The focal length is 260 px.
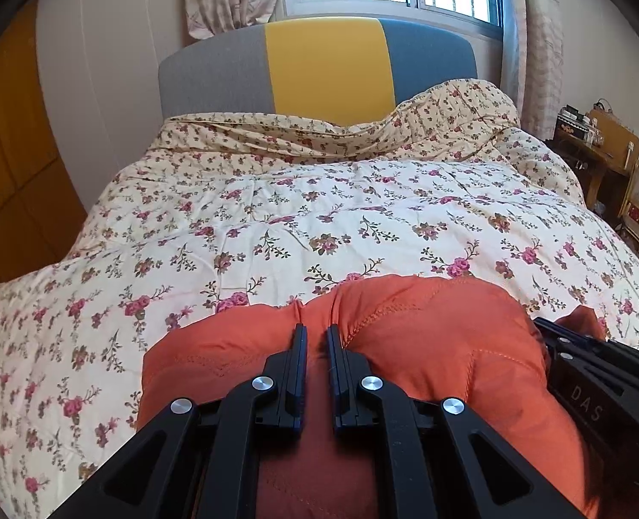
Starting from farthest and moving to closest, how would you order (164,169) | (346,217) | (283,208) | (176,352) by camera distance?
1. (164,169)
2. (283,208)
3. (346,217)
4. (176,352)

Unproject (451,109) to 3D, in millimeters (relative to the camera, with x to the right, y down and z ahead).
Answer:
(439, -505, 698)

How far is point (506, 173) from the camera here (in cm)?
47.8

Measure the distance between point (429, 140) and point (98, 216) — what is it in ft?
3.080

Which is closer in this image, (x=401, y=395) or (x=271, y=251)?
(x=401, y=395)

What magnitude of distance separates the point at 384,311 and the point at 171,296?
7.44 inches

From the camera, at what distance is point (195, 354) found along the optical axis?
0.107 meters

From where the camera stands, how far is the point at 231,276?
221 millimetres

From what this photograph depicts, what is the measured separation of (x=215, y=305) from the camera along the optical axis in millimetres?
201

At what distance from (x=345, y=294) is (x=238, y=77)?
0.805 meters

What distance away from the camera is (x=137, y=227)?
1.336 ft

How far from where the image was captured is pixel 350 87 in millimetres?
676

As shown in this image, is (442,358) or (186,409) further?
(442,358)

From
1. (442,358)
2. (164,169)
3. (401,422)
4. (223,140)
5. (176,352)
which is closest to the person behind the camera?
(401,422)

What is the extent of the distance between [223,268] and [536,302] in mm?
286

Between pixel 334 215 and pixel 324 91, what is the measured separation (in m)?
0.609

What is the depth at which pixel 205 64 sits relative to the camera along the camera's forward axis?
23.75 inches

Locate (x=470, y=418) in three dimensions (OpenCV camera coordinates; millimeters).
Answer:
(42, 44, 54)

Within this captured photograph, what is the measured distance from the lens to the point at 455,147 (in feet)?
2.336

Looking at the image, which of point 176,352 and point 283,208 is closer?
point 176,352

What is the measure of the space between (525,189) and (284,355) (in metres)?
0.577

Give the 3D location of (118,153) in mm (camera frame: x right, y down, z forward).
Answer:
(-1026, -558, 983)

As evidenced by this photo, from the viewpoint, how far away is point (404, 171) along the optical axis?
0.485 m
